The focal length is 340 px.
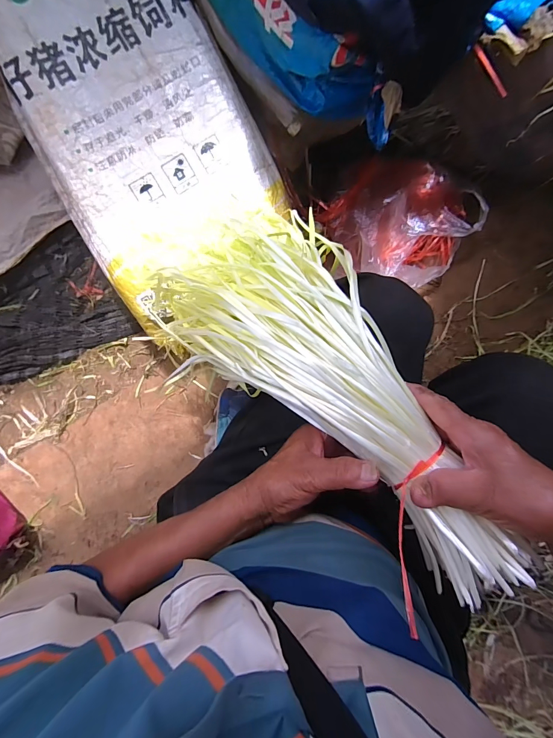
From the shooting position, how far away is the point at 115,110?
614mm

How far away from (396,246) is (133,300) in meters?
0.553

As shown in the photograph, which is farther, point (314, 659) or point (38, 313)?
point (38, 313)

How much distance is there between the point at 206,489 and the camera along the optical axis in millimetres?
405

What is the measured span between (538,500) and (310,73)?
23.81 inches

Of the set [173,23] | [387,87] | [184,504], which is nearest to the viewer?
[184,504]

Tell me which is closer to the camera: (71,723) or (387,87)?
(71,723)

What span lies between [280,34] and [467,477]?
620 mm

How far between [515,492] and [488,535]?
0.157ft

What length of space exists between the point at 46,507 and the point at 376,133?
103.7 cm

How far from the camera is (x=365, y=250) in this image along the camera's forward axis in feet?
2.274

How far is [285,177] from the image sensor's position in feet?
2.437

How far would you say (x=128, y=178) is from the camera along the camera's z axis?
2.042 ft

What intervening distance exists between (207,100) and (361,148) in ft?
1.038

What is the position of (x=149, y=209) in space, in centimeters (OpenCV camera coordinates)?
(-23.8, -29.7, 63.4)

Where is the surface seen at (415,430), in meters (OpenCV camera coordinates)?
(0.125, 0.056, 0.307)

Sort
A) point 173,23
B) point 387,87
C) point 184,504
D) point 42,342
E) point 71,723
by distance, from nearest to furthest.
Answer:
point 71,723 < point 184,504 < point 387,87 < point 173,23 < point 42,342

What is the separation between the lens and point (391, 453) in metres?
0.306

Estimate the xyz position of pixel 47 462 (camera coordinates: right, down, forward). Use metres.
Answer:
(-0.541, 0.220, 0.805)

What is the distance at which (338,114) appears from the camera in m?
0.583

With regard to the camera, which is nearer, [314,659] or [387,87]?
[314,659]

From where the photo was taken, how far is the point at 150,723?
15.4 cm

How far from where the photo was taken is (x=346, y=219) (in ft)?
2.394
